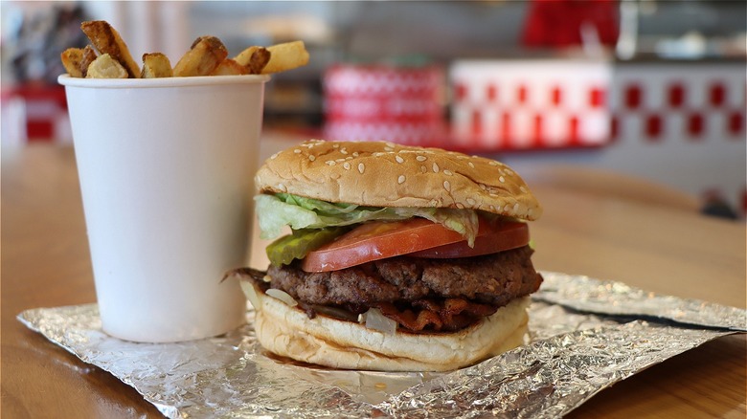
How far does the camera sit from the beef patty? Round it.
~46 centimetres.
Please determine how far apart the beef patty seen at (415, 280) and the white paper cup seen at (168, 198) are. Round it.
~10 centimetres.
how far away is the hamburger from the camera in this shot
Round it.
~46 centimetres.
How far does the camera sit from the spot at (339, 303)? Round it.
~46 centimetres.
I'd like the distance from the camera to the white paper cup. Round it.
~47 centimetres.
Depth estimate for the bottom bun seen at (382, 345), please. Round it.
~45 centimetres.
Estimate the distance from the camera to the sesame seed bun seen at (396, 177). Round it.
~44 centimetres.
